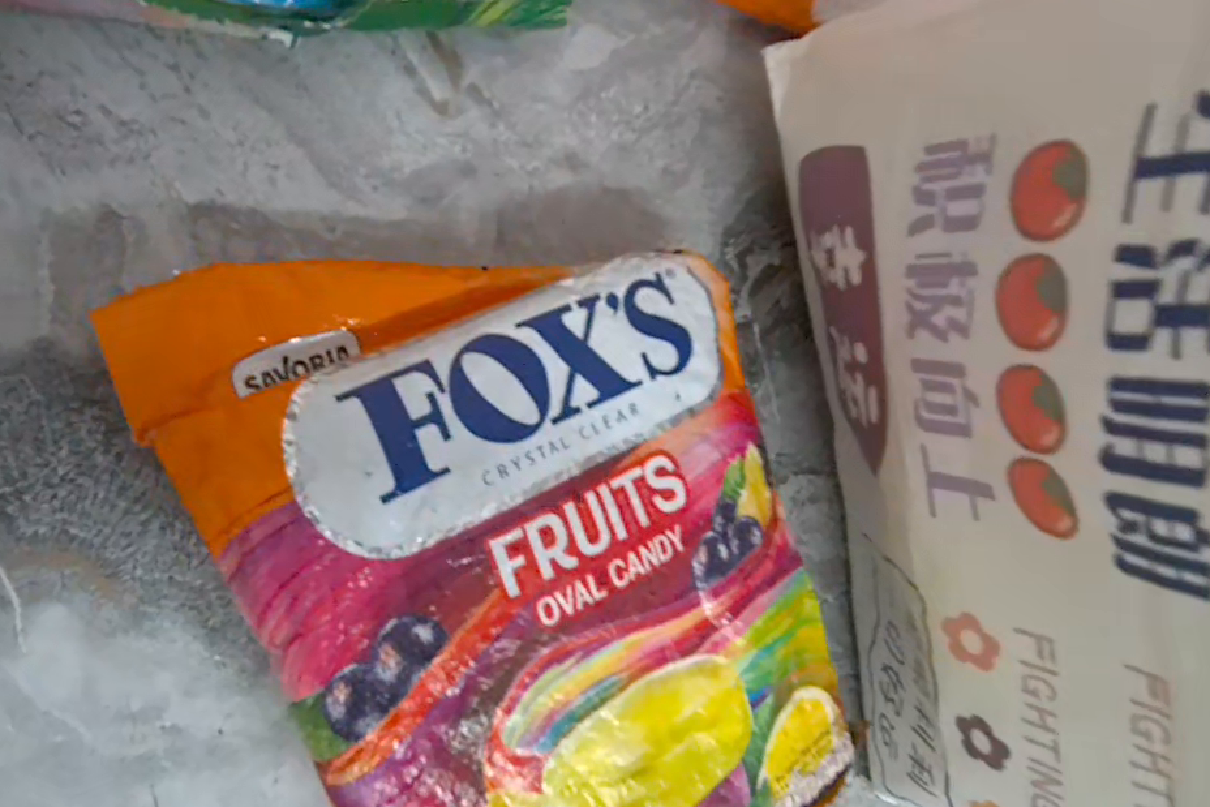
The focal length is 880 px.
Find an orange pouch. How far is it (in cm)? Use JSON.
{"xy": [467, 460], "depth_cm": 15.6}
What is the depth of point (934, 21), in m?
0.167
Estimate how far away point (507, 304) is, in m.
0.168
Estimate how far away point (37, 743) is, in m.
0.147
